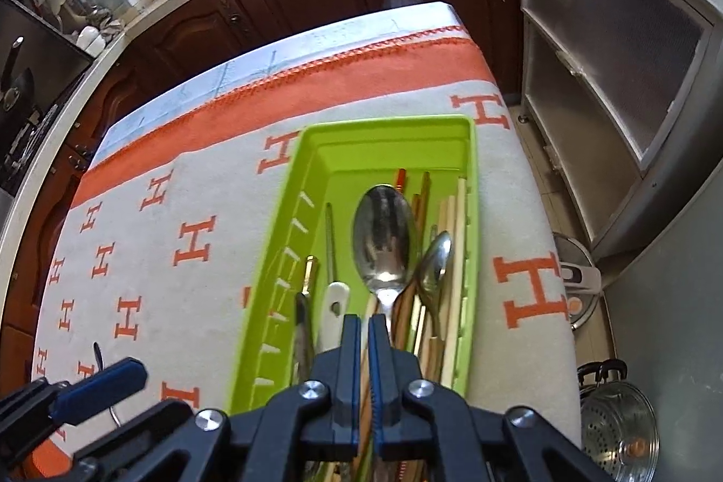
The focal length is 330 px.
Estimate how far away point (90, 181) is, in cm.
42.3
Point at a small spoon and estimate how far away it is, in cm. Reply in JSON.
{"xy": [436, 265], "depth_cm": 18.1}
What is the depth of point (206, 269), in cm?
25.2
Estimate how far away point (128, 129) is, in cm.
45.8
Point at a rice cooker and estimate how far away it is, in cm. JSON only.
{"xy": [576, 275], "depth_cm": 60.2}
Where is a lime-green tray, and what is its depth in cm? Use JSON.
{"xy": [388, 122], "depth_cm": 20.4}
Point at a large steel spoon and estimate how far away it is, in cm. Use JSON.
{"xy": [385, 237], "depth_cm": 18.3}
